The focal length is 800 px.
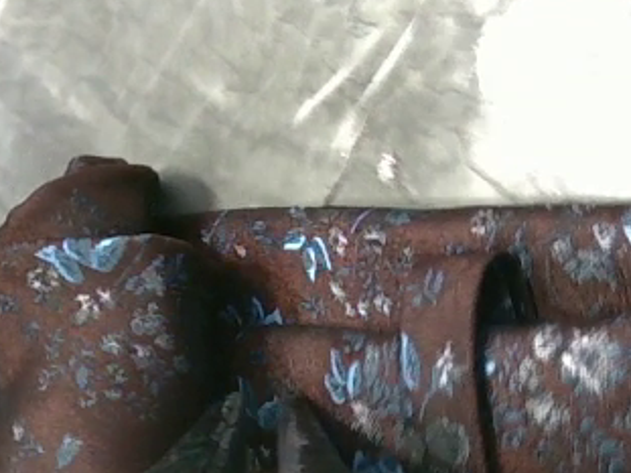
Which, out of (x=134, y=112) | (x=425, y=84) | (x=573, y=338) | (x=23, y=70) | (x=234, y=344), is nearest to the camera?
(x=573, y=338)

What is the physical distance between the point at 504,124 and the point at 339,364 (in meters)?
0.043

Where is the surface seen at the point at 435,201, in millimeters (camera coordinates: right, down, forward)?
(18, -5, 126)

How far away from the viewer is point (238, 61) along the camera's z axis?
0.156m

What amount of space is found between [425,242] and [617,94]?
3.2cm

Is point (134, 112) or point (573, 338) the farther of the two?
point (134, 112)

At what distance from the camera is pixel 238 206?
0.161 m

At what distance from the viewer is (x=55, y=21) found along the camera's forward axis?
20.6cm

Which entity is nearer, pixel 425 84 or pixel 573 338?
pixel 573 338

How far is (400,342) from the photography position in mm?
110

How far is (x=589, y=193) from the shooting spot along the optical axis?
0.107 meters

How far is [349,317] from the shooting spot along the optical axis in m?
0.129

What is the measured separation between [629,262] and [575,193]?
1.6 centimetres

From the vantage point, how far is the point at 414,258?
11.8cm

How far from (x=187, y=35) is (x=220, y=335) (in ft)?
0.207

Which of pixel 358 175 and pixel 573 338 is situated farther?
pixel 358 175

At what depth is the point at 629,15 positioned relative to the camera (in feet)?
0.331

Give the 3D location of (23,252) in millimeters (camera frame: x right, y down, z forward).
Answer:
(-53, 3, 142)

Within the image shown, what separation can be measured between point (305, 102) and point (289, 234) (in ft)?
0.079

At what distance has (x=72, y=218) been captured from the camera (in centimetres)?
14.6

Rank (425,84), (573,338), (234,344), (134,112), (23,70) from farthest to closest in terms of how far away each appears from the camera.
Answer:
(23,70) > (134,112) > (234,344) > (425,84) > (573,338)

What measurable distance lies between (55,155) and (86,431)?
10.3 centimetres

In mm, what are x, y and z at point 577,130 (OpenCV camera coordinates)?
(34, -14, 107)
